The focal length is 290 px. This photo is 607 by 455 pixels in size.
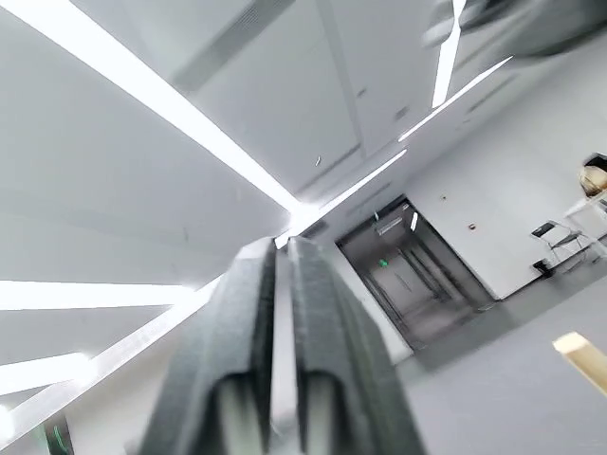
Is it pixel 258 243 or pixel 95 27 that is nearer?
pixel 258 243

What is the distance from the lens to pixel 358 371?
6.1 centimetres

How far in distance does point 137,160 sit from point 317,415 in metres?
2.241

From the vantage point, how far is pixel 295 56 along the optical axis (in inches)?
74.49

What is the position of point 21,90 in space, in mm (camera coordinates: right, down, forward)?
(-1308, -689, 1326)

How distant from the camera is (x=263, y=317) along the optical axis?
68 mm

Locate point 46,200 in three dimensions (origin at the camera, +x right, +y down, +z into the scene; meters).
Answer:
(-1.624, -0.229, 1.858)

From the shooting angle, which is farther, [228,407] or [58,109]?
[58,109]

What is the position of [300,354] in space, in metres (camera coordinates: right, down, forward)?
(0.000, 0.026, 0.064)

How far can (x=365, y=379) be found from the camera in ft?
0.198

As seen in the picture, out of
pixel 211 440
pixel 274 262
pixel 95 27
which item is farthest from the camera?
pixel 95 27

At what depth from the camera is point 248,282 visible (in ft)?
0.233

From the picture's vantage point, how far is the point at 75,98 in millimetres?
1469

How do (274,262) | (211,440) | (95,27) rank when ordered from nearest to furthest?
1. (211,440)
2. (274,262)
3. (95,27)

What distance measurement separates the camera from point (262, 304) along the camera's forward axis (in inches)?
2.70

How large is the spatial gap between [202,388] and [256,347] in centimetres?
1.3

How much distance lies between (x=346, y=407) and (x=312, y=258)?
3.5 cm

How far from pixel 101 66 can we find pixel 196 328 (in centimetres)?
171.5

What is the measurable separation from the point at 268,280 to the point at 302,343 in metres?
0.019

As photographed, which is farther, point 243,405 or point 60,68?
point 60,68

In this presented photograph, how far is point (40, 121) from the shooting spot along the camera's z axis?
1.477 m

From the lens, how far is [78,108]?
1518mm

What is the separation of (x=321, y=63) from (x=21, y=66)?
168.3 cm
